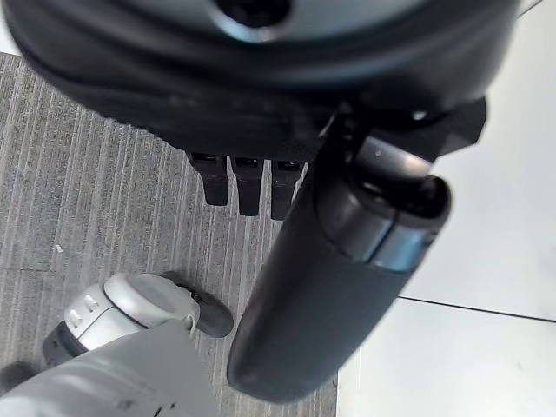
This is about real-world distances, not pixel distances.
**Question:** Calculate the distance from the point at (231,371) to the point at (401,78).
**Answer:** approx 0.087 meters

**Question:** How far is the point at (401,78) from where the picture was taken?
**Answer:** I'd say 0.047 meters.

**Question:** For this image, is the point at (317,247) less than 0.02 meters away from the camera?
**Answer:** no

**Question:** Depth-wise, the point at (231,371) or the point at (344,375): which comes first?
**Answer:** I'd say the point at (231,371).

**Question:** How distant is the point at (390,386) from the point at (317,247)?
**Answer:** About 0.661 meters, straight-line.

